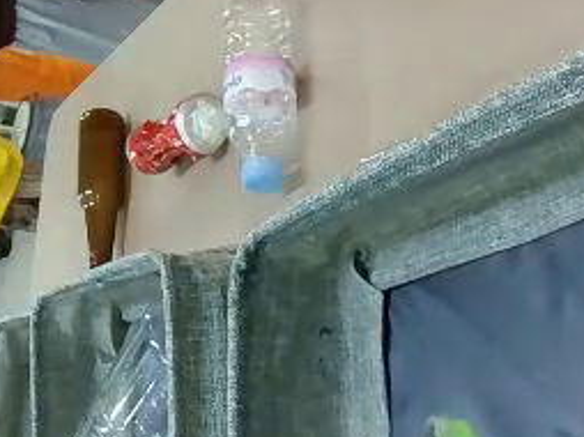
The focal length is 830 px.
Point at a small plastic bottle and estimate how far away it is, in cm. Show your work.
Location: (256, 14)
Edge pixels: (223, 86), (294, 83)
Apparent size = √((294 − 223)² + (86 − 83)²) = 71 px
Real size ≈ 5.2 cm
Depth = focal length × real size ÷ apparent size = 830 × 5.2 ÷ 71 = 60.8 cm
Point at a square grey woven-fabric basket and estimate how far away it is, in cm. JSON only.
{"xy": [175, 286], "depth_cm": 54.8}
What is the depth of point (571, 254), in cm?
34.8
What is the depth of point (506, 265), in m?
0.386
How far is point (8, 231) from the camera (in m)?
2.903
